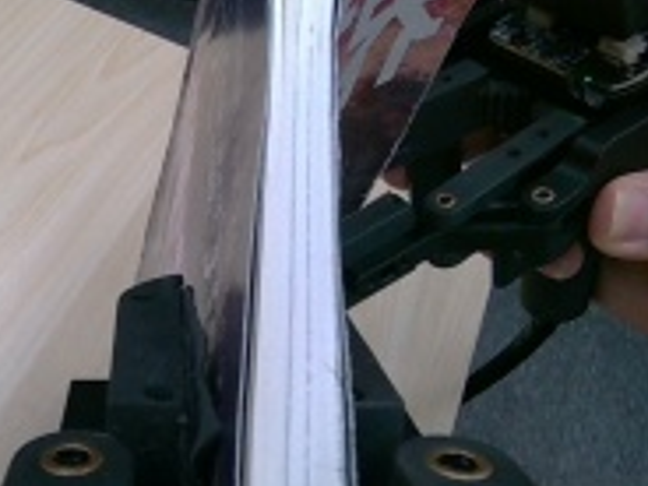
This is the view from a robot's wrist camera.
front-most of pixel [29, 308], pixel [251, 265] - pixel [251, 265]
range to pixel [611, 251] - 22 centimetres
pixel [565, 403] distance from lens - 125 centimetres
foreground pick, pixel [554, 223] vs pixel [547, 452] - pixel [554, 223]
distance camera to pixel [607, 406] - 128 centimetres
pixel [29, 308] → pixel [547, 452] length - 100 centimetres
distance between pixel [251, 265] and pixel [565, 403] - 126 centimetres
